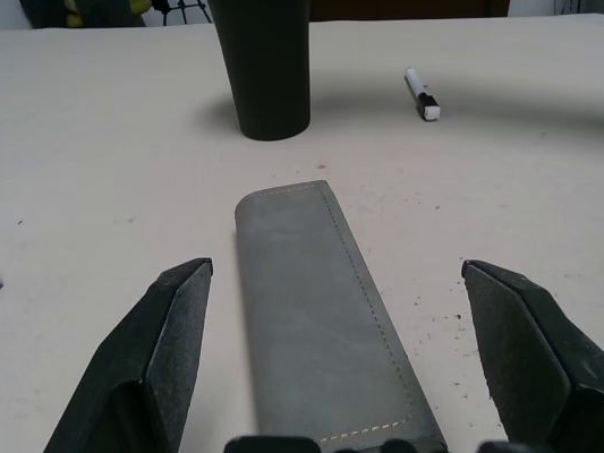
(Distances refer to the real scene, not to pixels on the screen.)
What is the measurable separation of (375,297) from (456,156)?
0.554ft

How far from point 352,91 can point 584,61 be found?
0.23m

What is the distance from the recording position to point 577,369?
0.07 m

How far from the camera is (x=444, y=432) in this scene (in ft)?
0.52

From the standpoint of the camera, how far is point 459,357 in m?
0.18

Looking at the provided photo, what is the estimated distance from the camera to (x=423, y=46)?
0.52 meters

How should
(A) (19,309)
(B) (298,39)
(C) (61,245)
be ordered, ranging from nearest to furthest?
1. (A) (19,309)
2. (C) (61,245)
3. (B) (298,39)

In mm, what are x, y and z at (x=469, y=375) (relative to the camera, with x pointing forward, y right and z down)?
(176, 67, 59)

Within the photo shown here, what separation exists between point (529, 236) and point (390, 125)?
158mm

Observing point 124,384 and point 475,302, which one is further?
point 475,302

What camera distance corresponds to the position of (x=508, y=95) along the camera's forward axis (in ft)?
1.27

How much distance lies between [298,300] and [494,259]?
11.0 centimetres

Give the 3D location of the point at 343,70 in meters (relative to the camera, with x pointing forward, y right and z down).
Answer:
(0.476, 0.045, -0.167)

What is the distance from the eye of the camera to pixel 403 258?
234mm

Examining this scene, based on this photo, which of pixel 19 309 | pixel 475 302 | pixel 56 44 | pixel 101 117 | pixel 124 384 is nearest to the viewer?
pixel 124 384

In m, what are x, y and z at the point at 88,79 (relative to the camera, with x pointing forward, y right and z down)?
(0.535, -0.260, -0.179)

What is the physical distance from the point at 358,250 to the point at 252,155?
0.527 ft

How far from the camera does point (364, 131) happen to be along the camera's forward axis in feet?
1.17

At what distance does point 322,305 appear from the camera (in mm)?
178

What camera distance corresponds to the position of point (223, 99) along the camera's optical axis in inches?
17.37

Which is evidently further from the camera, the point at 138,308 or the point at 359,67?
the point at 359,67

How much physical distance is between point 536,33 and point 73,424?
0.60 meters

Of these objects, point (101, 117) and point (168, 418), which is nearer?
point (168, 418)
